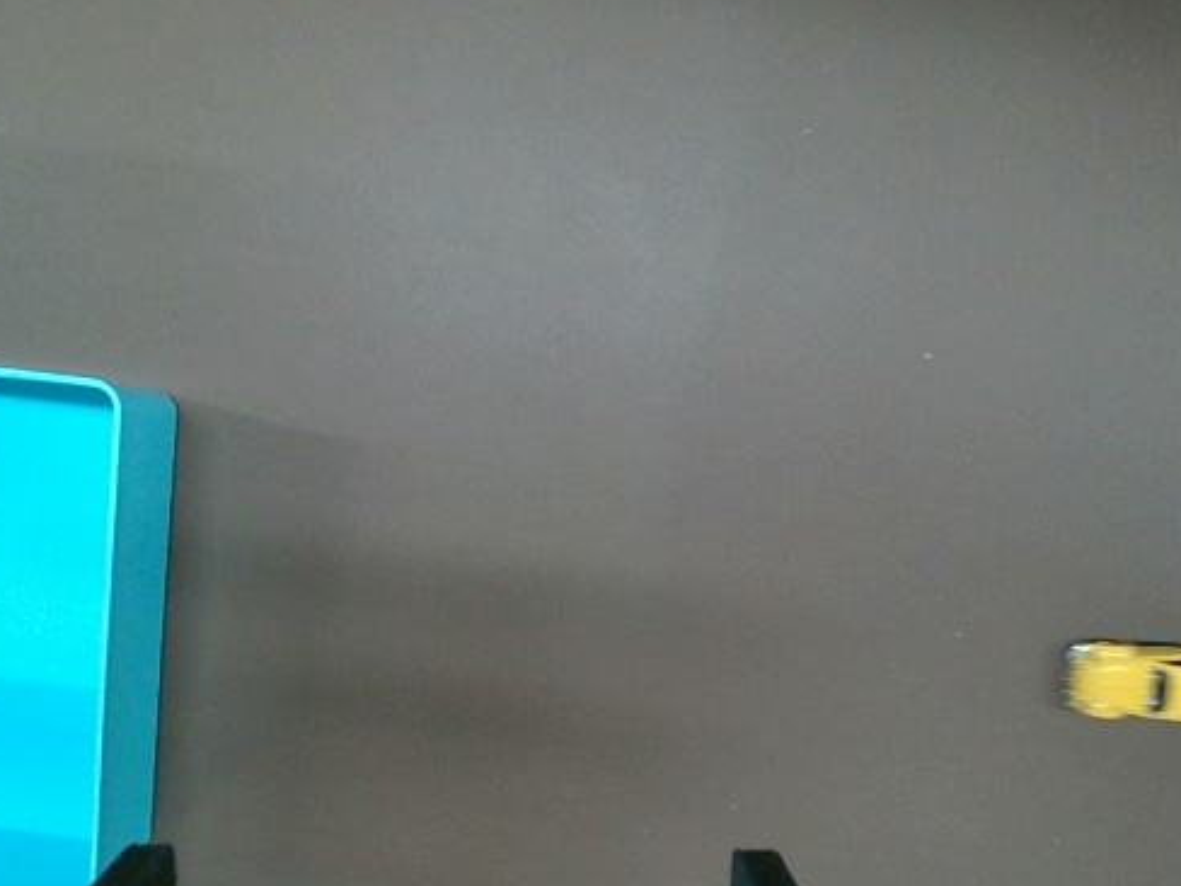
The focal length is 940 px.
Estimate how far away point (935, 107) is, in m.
0.547
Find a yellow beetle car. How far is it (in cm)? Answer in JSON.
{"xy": [1114, 679], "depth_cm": 57.0}
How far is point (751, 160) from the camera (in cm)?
55.4
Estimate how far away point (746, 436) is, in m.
0.576
